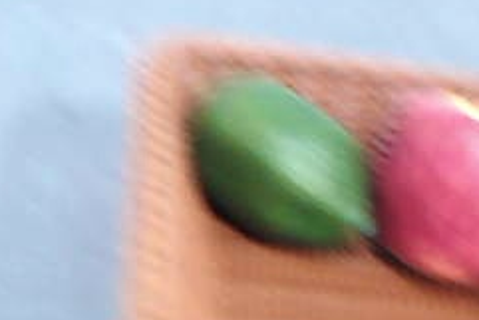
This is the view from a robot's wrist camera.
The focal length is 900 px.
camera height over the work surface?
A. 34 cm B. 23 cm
B
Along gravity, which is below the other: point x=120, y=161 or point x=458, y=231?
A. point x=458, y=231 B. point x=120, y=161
B
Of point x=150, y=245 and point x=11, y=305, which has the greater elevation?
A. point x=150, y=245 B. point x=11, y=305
A
